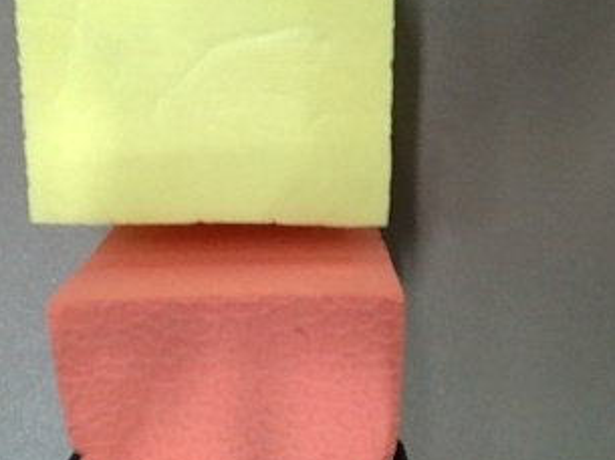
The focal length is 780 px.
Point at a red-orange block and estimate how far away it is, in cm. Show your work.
Pixel: (226, 382)
Edge pixels: (66, 421), (399, 418)
Size in pixels = √((399 - 66)² + (421 - 418)²) = 333 px
Physical size ≈ 5.6 cm
Depth = focal length · physical size / size in pixels = 780 · 5.6 / 333 = 13.1 cm
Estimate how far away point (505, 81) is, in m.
0.195
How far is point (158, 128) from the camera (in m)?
0.131
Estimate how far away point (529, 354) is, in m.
0.213
